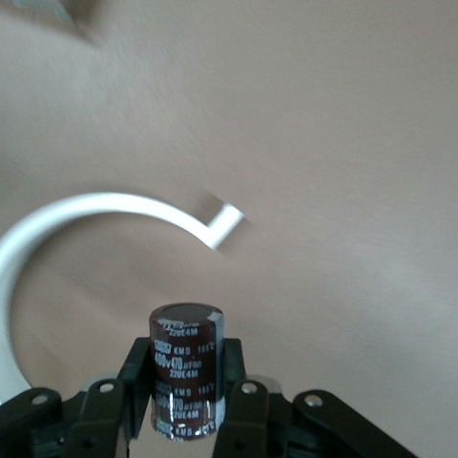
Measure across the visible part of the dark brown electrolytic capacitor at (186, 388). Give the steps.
Real size ≈ 5.1 cm
Edges: (186, 302), (187, 440)
Apparent size = √((187 - 186)² + (440 - 302)²) = 138 px
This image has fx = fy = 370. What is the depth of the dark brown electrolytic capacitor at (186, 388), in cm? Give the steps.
Depth = focal length · real size / apparent size = 370 · 5.1 / 138 = 13.7 cm
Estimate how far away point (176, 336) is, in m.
0.133
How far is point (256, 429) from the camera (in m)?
0.091
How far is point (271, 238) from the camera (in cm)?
22.1
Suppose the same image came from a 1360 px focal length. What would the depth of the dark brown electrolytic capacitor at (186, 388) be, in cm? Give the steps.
Depth = focal length · real size / apparent size = 1360 · 5.1 / 138 = 50.3 cm
